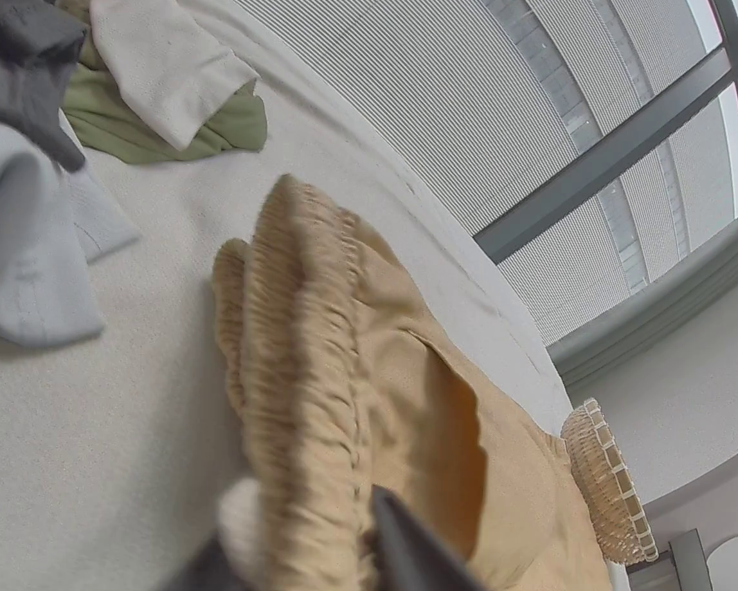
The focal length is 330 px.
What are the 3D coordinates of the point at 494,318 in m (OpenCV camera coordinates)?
(0.203, 0.035, 0.529)

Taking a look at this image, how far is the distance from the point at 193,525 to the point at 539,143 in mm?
1478

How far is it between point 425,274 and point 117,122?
0.953 ft

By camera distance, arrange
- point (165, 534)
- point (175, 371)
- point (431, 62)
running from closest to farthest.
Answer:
1. point (165, 534)
2. point (175, 371)
3. point (431, 62)

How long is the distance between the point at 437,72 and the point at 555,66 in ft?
1.473

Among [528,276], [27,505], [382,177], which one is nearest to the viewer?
[27,505]

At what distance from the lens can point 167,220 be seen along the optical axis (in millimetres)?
118

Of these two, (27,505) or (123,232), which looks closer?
(27,505)

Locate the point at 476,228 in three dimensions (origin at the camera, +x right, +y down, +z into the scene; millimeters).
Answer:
(449, -278, 1379)

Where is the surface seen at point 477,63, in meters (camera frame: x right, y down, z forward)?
(0.388, -0.775, 0.991)

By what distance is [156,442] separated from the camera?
0.072 metres

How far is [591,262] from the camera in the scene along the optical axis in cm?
141.1

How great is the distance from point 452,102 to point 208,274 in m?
1.208

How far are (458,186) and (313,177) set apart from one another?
1.131 m

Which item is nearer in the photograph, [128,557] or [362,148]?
[128,557]

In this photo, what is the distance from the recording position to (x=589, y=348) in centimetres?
158.5

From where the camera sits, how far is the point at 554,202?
1239 mm

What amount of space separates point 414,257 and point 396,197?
0.127 m

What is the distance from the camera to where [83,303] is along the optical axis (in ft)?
0.228

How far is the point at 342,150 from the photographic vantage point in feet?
1.252

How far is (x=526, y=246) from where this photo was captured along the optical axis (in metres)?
1.341

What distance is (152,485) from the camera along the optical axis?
2.54 inches

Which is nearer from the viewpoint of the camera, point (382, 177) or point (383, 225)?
point (383, 225)
